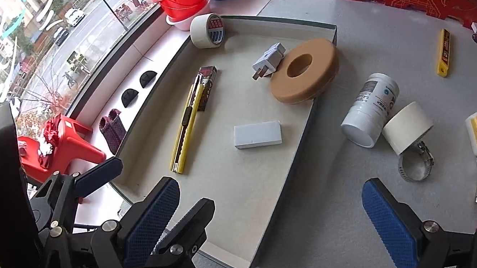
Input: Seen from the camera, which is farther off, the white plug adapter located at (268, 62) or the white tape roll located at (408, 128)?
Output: the white plug adapter
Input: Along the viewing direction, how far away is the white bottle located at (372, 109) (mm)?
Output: 189mm
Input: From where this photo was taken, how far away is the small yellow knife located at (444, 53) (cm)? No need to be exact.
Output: 23cm
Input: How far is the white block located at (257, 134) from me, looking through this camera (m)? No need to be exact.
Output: 0.23m
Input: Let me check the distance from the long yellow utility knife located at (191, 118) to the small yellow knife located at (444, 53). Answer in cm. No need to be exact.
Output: 35cm
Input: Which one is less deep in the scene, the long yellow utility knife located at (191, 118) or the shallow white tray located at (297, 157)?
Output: the shallow white tray
